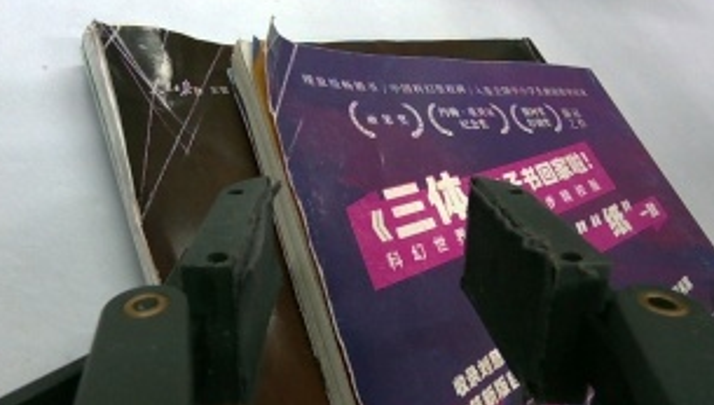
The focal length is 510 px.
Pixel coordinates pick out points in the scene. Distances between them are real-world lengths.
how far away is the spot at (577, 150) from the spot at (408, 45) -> 81 mm.
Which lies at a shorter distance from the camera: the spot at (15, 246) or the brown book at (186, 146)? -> The spot at (15, 246).
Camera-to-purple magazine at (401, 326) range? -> 132 mm.
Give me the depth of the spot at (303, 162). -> 138 mm.
